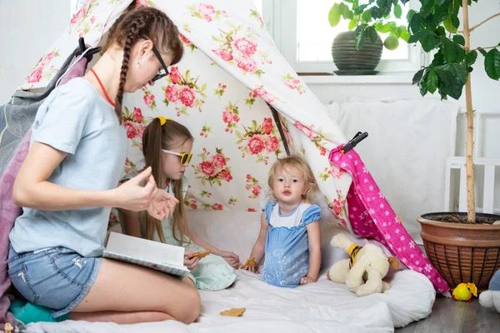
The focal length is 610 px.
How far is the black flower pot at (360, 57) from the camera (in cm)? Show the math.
Edge pixels: (330, 50), (382, 50)
Actual size ≈ 26.3 cm
Size in the image = 382 - 330 = 52 px
Distance from the camera = focal length · actual size / size in the image = 610 · 26.3 / 52 = 308.5 cm
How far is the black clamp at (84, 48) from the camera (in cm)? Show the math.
Edge pixels: (78, 39), (100, 51)
Actual size ≈ 7.7 cm
Size in the image = √((100 - 78)² + (51 - 39)²) = 25 px
Distance from the camera = focal length · actual size / size in the image = 610 · 7.7 / 25 = 187.9 cm
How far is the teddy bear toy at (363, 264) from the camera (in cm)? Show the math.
Edge pixels: (331, 239), (397, 269)
Actual size ≈ 23.3 cm
Size in the image = √((397 - 331)² + (269 - 239)²) = 72 px
Distance from the camera = focal length · actual size / size in the image = 610 · 23.3 / 72 = 197.4 cm
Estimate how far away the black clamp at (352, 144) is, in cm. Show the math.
Edge pixels: (340, 152), (366, 131)
Actual size ≈ 10.8 cm
Size in the image = √((366 - 340)² + (152 - 131)²) = 33 px
Distance from the camera = focal length · actual size / size in the image = 610 · 10.8 / 33 = 199.6 cm
